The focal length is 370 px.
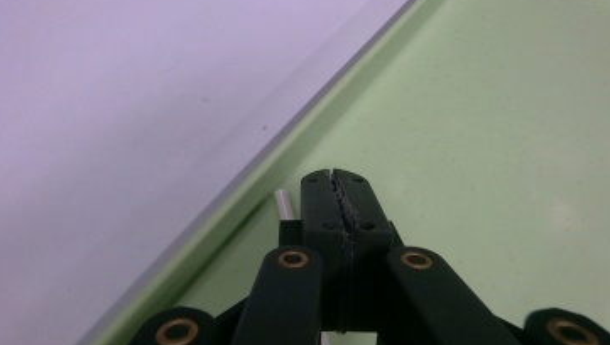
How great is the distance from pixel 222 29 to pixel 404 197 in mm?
96

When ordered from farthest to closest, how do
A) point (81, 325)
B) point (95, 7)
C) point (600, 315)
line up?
point (95, 7) → point (600, 315) → point (81, 325)

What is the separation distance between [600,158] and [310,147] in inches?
4.54

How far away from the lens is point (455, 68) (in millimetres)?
153

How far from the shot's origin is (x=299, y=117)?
128 mm

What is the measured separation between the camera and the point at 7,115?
0.12 metres

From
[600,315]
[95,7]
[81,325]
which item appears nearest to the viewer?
[81,325]

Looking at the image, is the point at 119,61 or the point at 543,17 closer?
the point at 119,61

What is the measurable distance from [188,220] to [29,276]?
0.147 feet

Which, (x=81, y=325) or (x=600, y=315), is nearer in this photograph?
(x=81, y=325)

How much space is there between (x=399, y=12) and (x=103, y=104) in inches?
4.78

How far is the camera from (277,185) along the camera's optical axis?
0.389 feet

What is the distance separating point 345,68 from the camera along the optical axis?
0.14m

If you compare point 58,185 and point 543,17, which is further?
point 543,17

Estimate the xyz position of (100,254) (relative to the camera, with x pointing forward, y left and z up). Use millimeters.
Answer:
(105, 59, -24)

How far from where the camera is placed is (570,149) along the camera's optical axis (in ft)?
0.47

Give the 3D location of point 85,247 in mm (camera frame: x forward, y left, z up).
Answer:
(105, 64, -22)

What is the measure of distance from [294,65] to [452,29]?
0.07m

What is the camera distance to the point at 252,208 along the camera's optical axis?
0.377 ft

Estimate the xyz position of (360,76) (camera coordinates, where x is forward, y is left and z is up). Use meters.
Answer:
(0.138, -0.021, 0.036)

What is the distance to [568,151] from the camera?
0.470 feet

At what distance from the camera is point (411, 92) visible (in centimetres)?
14.5

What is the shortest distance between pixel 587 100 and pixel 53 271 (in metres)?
0.21
